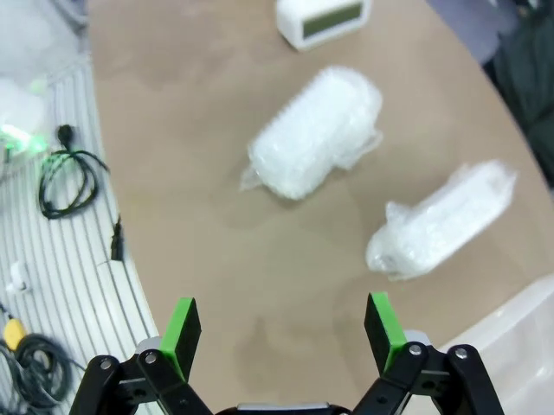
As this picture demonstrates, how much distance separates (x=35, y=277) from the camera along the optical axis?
49.1cm

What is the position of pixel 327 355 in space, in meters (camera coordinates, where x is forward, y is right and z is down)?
(0.333, 0.057, 0.162)

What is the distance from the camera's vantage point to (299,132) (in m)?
0.30

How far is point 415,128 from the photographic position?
1.275 feet

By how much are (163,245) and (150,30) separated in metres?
0.36

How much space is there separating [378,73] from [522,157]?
0.26 m

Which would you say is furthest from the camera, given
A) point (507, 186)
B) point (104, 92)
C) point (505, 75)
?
point (505, 75)

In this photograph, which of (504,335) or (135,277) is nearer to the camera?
(504,335)

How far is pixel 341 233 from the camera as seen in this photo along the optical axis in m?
0.36

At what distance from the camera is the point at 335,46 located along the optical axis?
419mm

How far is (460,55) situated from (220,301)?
521mm

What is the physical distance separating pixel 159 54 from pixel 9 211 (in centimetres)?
49.2

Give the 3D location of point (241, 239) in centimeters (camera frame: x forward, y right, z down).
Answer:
(36.4, -4.3, 3.0)

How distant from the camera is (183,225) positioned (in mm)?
370

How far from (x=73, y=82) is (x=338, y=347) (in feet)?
2.51

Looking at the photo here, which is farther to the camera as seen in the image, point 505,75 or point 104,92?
point 505,75

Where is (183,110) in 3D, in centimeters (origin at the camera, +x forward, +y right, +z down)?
(40.2, -12.9, -14.2)

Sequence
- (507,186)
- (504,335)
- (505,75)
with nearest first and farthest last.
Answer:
(507,186) < (504,335) < (505,75)

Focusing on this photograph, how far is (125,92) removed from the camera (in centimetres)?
41.4

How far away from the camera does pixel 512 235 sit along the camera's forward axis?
1.162 feet

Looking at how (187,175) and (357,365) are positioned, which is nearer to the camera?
(357,365)

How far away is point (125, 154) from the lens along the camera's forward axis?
1.286 feet

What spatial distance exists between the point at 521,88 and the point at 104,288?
0.84 m
